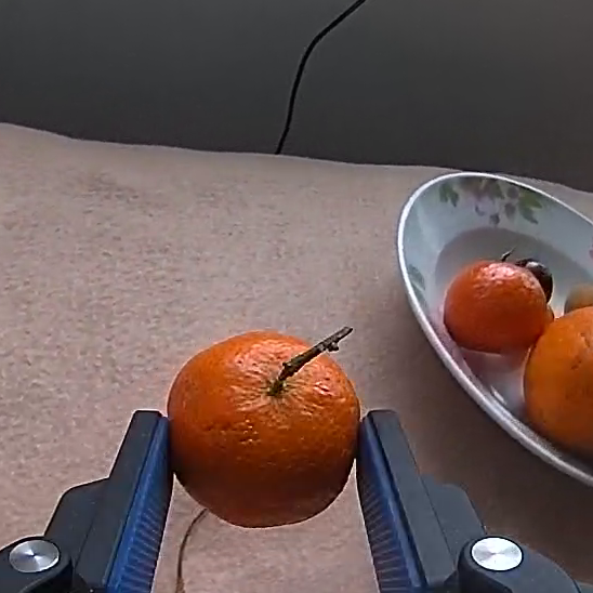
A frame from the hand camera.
if the fingers only open to 8.2 centimeters, is the orange @ column 263, row 410 too wide for them?
(A) Yes
(B) No
Answer: (B)
Someone wants to drag the orange @ column 263, row 410 to the floral plate @ column 455, row 220. Do they drag it right or left in the picture?
(A) left
(B) right
Answer: (B)
Okay, so there's the floral plate @ column 455, row 220. Is the orange @ column 263, row 410 farther from the camera than that, or closer?
(A) closer
(B) farther
Answer: (A)
